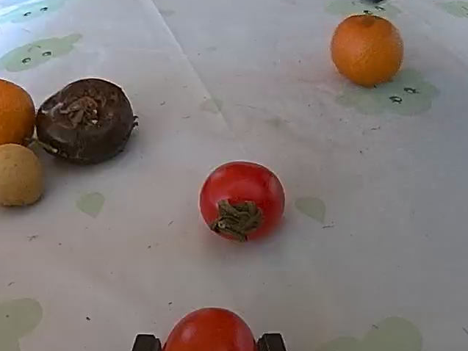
In terms of real-world dimensions, which object is larger, the dark fruit located at [89, 121] or the beige fruit located at [11, 171]?
=> the dark fruit
what's the camera-frame offset from the red tomato located at [239, 194] to the dark fruit located at [89, 121] (left/right, up/down, forward/back)? [millimeters]
=> left by 58 millimetres, up by 33 millimetres, forward by 37 millimetres
Given that the beige fruit located at [11, 171] won't move, must the red tomato located at [239, 194] go left or right to reach it?
=> left
